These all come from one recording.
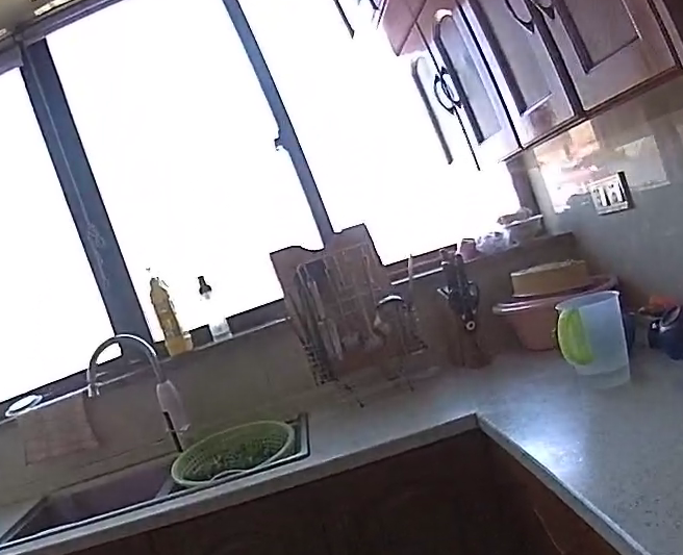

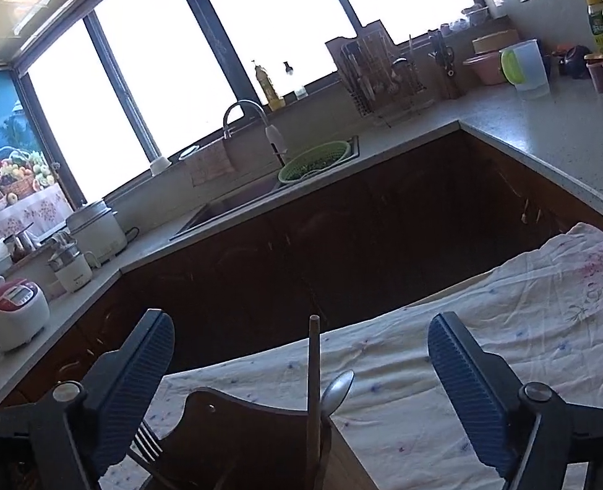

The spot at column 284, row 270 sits 1.4m from the camera.
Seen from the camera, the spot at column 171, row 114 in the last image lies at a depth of 1.9m.
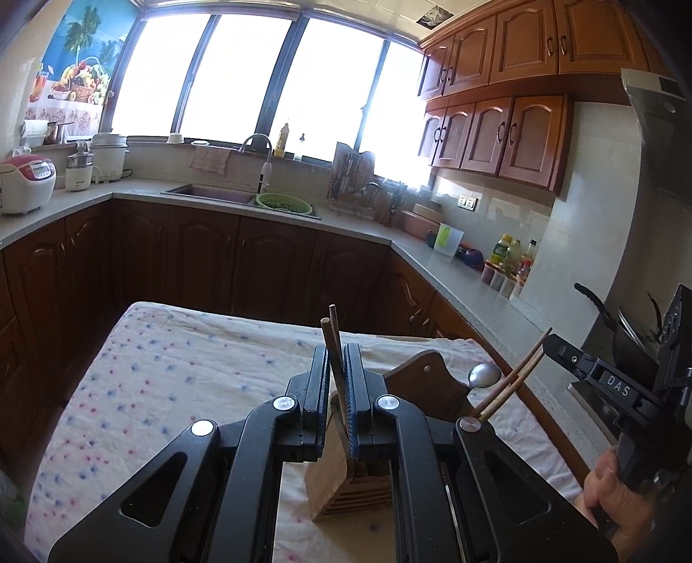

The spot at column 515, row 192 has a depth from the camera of 1.0m.
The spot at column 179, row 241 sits 1.1m from the camera.
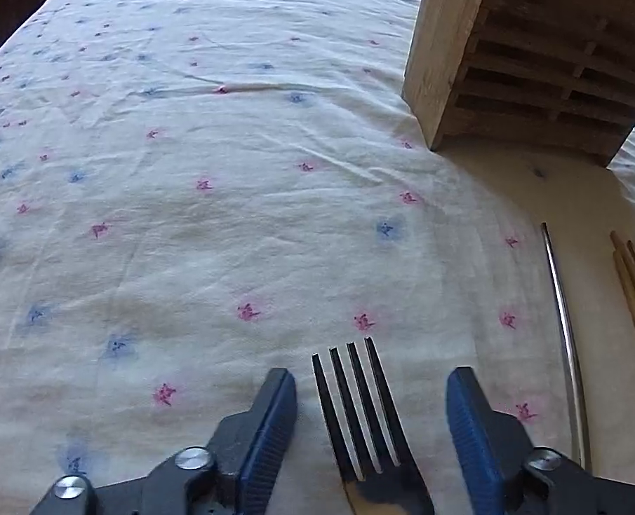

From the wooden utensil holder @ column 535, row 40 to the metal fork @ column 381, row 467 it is 0.2m.
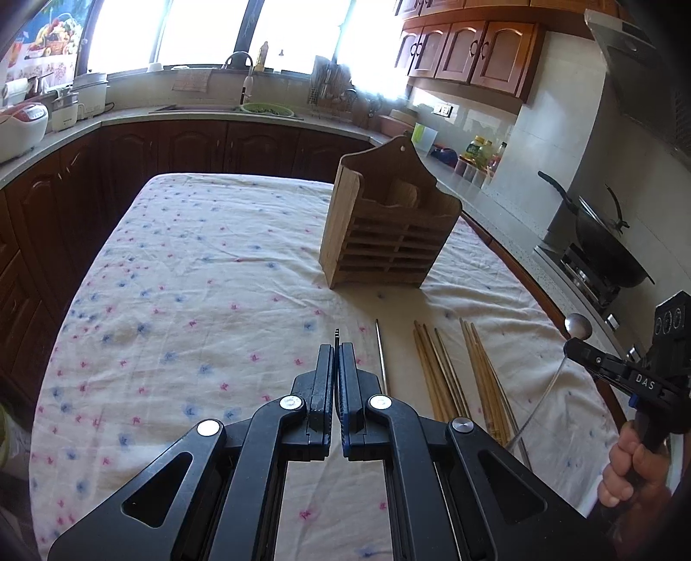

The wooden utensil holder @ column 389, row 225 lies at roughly 0.3m from the camera.
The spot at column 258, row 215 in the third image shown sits 1.1m from the camera.
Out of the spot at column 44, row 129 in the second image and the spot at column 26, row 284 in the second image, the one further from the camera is the spot at column 44, row 129 in the second image.
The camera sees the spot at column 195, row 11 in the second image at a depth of 1.7m.
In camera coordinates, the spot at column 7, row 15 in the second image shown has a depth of 1.3m.
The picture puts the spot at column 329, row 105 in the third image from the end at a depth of 1.5m.
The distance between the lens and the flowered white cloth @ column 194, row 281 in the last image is 0.3m.
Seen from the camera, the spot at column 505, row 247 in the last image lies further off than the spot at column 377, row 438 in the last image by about 0.5m.
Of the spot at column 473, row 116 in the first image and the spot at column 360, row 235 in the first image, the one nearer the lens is the spot at column 473, row 116 in the first image.
